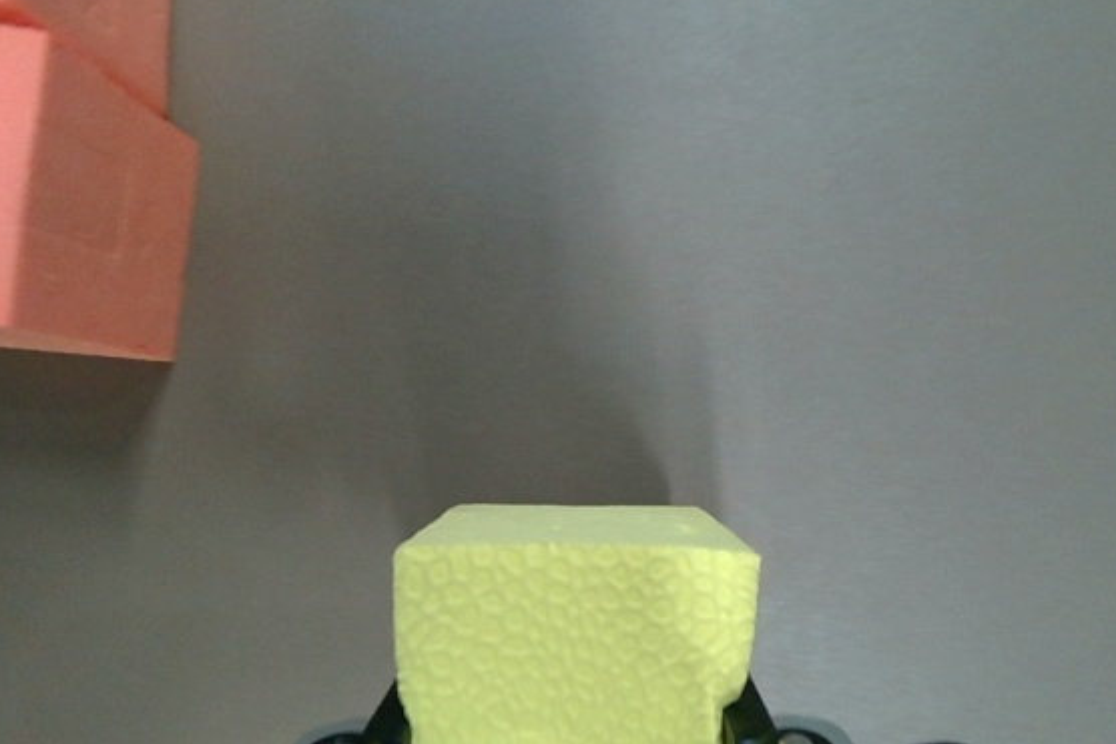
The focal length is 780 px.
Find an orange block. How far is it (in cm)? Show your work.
Pixel: (89, 173)
Opposite edges: (91, 65), (91, 351)
Span in pixels = 351 - 65 = 286 px
Real span ≈ 6.4 cm
Distance = focal length × real span / span in pixels = 780 × 6.4 / 286 = 17.5 cm
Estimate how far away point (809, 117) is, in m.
0.218
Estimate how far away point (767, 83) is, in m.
0.219
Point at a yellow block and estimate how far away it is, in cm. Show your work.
Pixel: (575, 638)
Opposite edges: (400, 689), (739, 689)
Span in pixels = 739 - 400 = 339 px
Real span ≈ 5.4 cm
Distance = focal length × real span / span in pixels = 780 × 5.4 / 339 = 12.4 cm
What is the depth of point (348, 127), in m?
0.216
